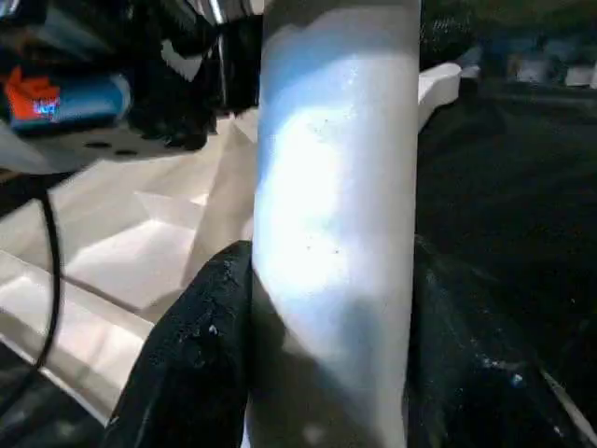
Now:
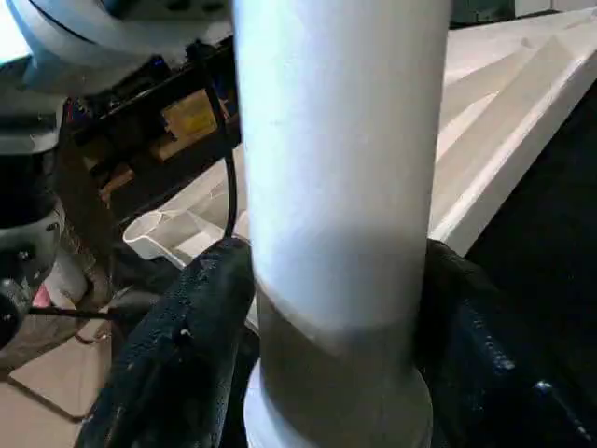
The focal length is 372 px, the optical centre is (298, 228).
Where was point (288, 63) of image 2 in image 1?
moved
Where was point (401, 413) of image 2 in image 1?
out of view
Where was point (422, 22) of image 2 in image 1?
moved
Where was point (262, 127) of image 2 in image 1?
moved
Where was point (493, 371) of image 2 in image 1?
on the gripper
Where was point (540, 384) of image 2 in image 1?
on the gripper
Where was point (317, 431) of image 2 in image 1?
out of view
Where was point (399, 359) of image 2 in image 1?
on the gripper
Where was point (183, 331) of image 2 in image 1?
on the gripper
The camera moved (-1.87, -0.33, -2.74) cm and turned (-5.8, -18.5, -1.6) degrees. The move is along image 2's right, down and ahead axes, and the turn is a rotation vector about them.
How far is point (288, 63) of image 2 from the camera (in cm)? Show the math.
Match in image 1: it moved, so can't triangulate
Depth by eye ≈ 6.3 cm
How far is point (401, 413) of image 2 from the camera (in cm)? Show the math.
Match in image 1: out of view, so can't triangulate
Depth by eye ≈ 8.8 cm
